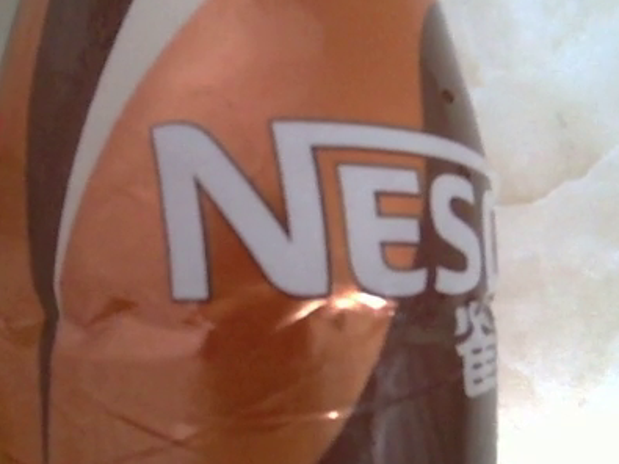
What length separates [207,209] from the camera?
0.047 meters

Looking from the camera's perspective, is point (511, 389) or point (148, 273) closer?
point (148, 273)

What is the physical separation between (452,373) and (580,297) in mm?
71

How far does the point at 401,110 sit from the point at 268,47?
12 mm

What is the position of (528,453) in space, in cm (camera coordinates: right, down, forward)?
(3.9, 4.0, 11.6)

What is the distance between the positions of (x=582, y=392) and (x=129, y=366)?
97 millimetres

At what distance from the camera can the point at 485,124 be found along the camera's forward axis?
0.355 ft

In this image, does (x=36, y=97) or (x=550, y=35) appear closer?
(x=36, y=97)

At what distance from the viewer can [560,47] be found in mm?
110

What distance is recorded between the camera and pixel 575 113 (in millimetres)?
111

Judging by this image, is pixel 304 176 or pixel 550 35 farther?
pixel 550 35

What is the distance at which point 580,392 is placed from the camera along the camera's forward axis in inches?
4.59

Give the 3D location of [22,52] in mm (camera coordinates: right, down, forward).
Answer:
(-26, -16, 54)

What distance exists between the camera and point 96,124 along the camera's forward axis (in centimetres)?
4.8

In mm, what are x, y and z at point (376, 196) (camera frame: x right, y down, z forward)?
(5, -3, 50)

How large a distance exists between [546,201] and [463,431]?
2.66 inches

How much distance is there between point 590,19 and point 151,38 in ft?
0.286

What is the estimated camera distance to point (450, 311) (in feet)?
0.173

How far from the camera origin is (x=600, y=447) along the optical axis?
11.8cm

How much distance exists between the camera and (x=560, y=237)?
0.370 ft
